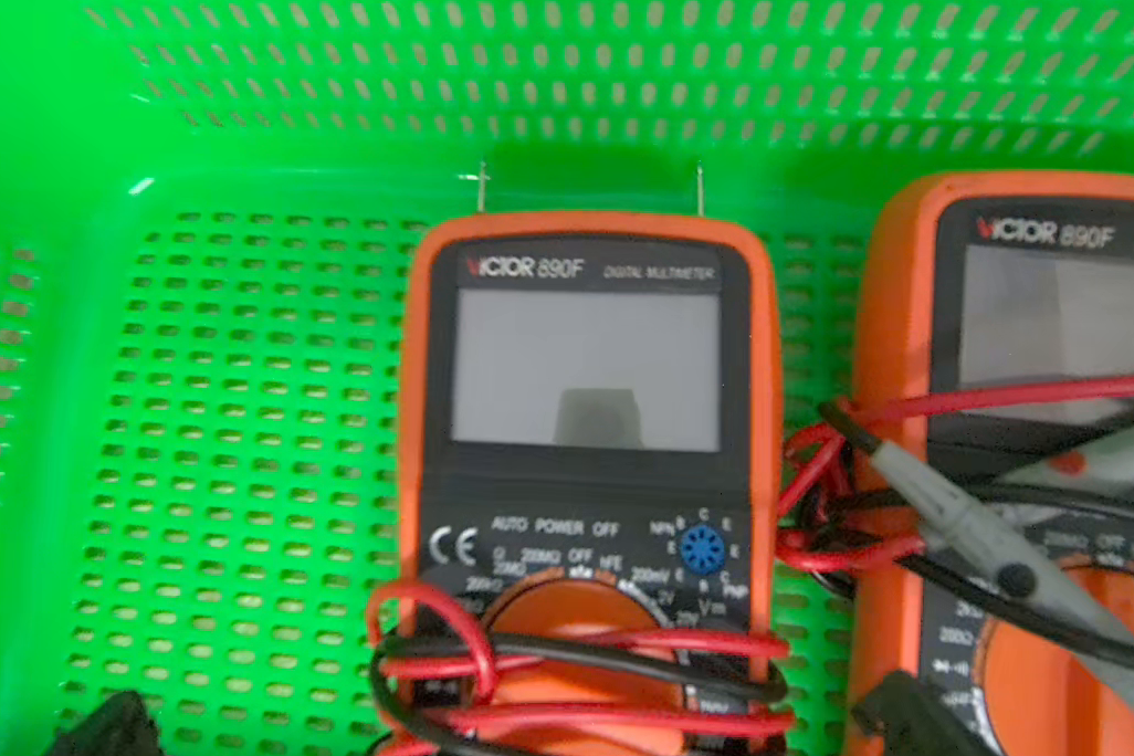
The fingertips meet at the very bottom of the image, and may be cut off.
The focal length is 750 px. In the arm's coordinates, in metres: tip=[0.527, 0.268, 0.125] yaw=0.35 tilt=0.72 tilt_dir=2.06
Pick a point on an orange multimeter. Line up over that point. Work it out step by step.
Orange multimeter: pixel (1033, 277)
Where the gripper would land: (551, 671)
Gap right in the image: about 0.096 m
Gap up in the image: about 0.070 m
Image right, in the arm's axes = (cos(yaw), sin(yaw)) = (cos(0.35), sin(0.35)) = (0.939, 0.343)
Image up, in the arm's axes = (-sin(yaw), cos(yaw)) = (-0.343, 0.939)
Move = gap right * image right + gap up * image up = 0.096 * (0.939, 0.343) + 0.070 * (-0.343, 0.939) = (0.066, 0.099) m
New position = tip + move = (0.527, 0.268) + (0.066, 0.099) = (0.593, 0.367) m
Distance to move = sqrt(0.066^2 + 0.099^2) = 0.119 m
Lined up before moving (within 0.02 m)? 0.119 >= 0.02, so no
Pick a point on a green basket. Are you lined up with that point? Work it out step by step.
Green basket: pixel (54, 88)
Where the gripper would land: (551, 671)
Gap right in the image: about -0.128 m
Gap up in the image: about 0.125 m
Image right, in the arm's axes = (cos(yaw), sin(yaw)) = (cos(0.35), sin(0.35)) = (0.939, 0.343)
Image up, in the arm's axes = (-sin(yaw), cos(yaw)) = (-0.343, 0.939)
Move = gap right * image right + gap up * image up = -0.128 * (0.939, 0.343) + 0.125 * (-0.343, 0.939) = (-0.163, 0.073) m
New position = tip + move = (0.527, 0.268) + (-0.163, 0.073) = (0.364, 0.341) m
Distance to move = sqrt((-0.163)^2 + 0.073^2) = 0.179 m
Lined up (within 0.02 m)? 0.179 >= 0.02, so no
